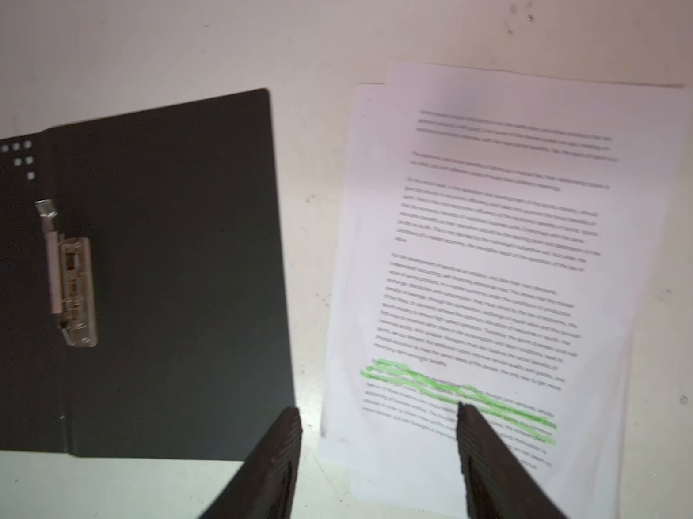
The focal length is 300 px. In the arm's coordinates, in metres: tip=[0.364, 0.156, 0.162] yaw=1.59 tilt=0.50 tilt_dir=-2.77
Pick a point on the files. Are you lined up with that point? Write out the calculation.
Files: at (494, 265)
Where the gripper would land: (406, 319)
Gap right in the image: about 0.067 m
Gap up in the image: about 0.042 m
Image right, in the arm's axes = (cos(yaw), sin(yaw)) = (cos(1.59), sin(1.59)) = (-0.019, 1.000)
Image up, in the arm's axes = (-sin(yaw), cos(yaw)) = (-1.000, -0.019)
Move = gap right * image right + gap up * image up = 0.067 * (-0.019, 1.000) + 0.042 * (-1.000, -0.019) = (-0.043, 0.066) m
New position = tip + move = (0.364, 0.156) + (-0.043, 0.066) = (0.321, 0.222) m
Distance to move = sqrt((-0.043)^2 + 0.066^2) = 0.079 m
Lined up (within 0.02 m)? 0.079 >= 0.02, so no
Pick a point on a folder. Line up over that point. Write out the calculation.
Folder: at (172, 265)
Where the gripper would land: (406, 319)
Gap right in the image: about -0.215 m
Gap up in the image: about 0.041 m
Image right, in the arm's axes = (cos(yaw), sin(yaw)) = (cos(1.59), sin(1.59)) = (-0.019, 1.000)
Image up, in the arm's axes = (-sin(yaw), cos(yaw)) = (-1.000, -0.019)
Move = gap right * image right + gap up * image up = -0.215 * (-0.019, 1.000) + 0.041 * (-1.000, -0.019) = (-0.037, -0.216) m
New position = tip + move = (0.364, 0.156) + (-0.037, -0.216) = (0.327, -0.060) m
Distance to move = sqrt((-0.037)^2 + (-0.216)^2) = 0.219 m
Lined up before moving (within 0.02 m)? 0.219 >= 0.02, so no
